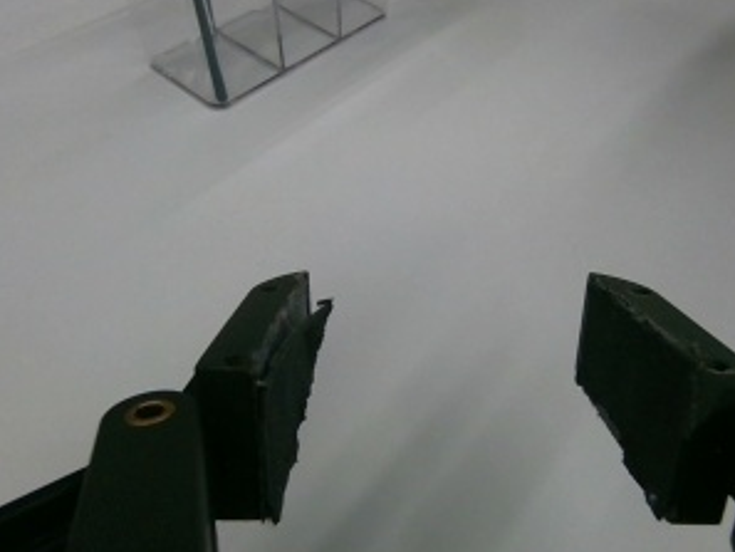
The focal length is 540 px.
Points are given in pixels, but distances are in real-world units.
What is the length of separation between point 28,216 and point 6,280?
0.106ft

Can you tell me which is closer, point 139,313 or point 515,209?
point 139,313

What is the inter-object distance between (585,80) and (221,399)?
0.926 feet

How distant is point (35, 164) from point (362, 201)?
0.145 metres

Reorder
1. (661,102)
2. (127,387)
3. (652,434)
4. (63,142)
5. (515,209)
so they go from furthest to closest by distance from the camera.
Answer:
1. (661,102)
2. (63,142)
3. (515,209)
4. (127,387)
5. (652,434)

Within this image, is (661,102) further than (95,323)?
Yes

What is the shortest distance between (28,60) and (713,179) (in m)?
0.348

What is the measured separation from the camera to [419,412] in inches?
7.04

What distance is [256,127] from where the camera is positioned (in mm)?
261

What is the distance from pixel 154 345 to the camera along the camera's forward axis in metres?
0.194

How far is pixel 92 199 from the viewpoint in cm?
23.4

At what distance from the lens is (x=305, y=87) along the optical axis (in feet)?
0.913

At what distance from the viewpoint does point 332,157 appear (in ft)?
0.818

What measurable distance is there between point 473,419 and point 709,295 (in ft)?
0.368

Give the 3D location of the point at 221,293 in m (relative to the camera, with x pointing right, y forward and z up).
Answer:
(-0.055, 0.206, -0.007)

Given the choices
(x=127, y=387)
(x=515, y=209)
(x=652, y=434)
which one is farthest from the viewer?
(x=515, y=209)

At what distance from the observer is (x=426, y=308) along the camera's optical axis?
0.664ft

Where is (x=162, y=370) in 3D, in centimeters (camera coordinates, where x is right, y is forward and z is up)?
(-7.0, 18.8, -3.2)

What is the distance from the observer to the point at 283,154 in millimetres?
250

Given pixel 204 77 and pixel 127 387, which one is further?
pixel 204 77

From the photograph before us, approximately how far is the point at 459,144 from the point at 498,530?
0.170 meters

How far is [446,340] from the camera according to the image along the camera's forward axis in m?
0.195

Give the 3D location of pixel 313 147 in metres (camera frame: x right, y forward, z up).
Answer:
(-0.025, 0.253, 0.060)
